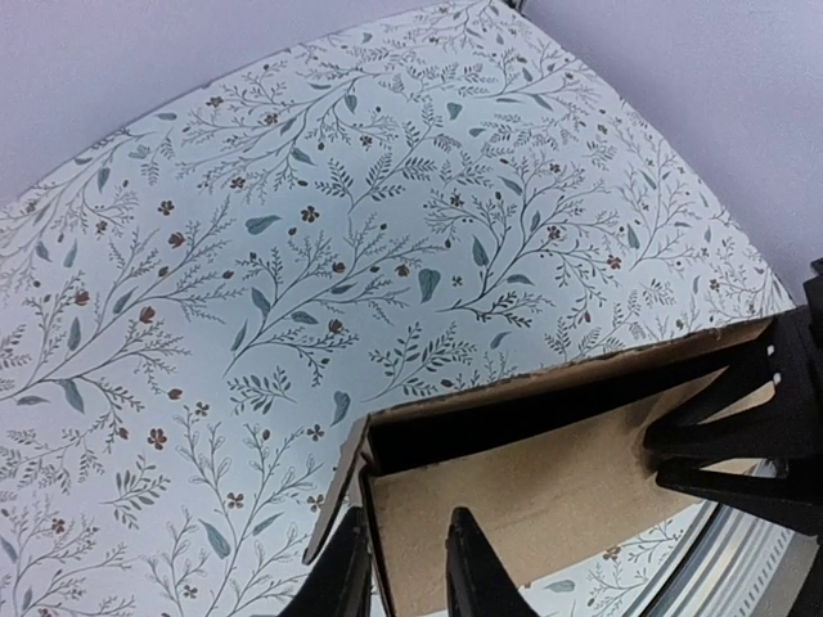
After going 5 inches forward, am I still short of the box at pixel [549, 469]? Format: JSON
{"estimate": false}

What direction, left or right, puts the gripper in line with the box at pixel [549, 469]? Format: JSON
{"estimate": "right"}

